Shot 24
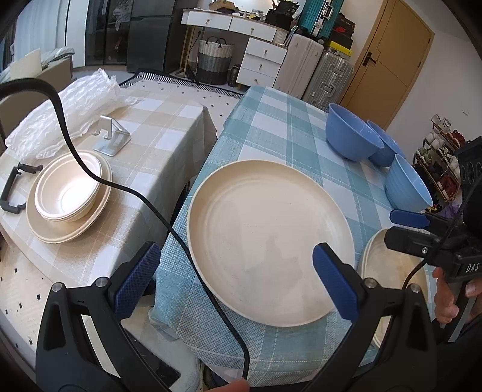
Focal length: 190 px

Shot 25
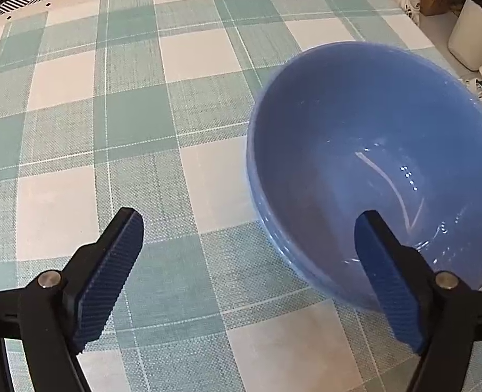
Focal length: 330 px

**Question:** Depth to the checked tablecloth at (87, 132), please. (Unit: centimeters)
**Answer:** 33.5

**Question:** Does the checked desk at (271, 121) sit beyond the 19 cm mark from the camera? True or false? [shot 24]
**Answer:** true

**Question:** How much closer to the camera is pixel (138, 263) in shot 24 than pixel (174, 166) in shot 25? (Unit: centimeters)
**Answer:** 24.8

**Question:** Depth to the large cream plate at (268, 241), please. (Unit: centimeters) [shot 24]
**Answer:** 23.1

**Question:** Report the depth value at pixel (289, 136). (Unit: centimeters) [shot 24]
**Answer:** 44.0

